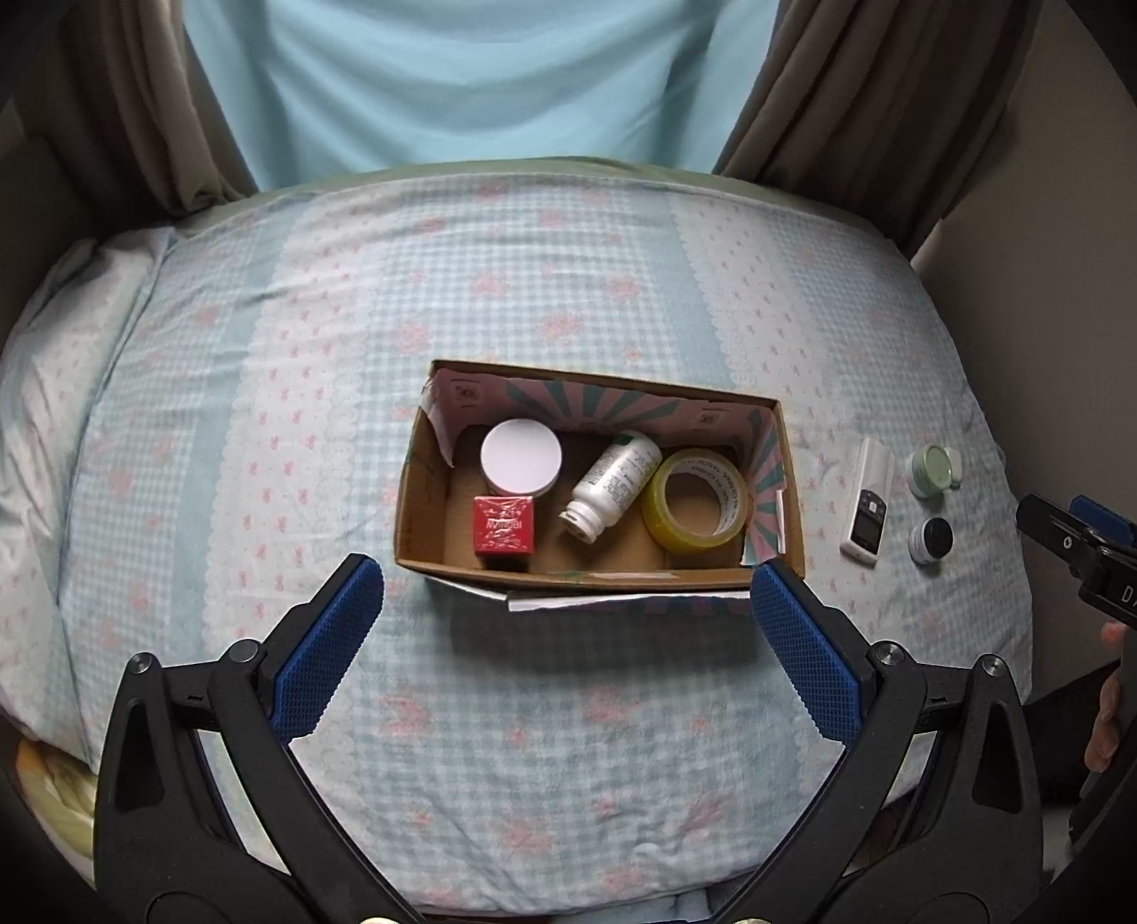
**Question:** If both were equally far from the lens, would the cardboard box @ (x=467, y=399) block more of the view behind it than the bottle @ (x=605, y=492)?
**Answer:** yes

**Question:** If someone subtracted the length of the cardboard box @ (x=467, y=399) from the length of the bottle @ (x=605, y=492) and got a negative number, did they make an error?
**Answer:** no

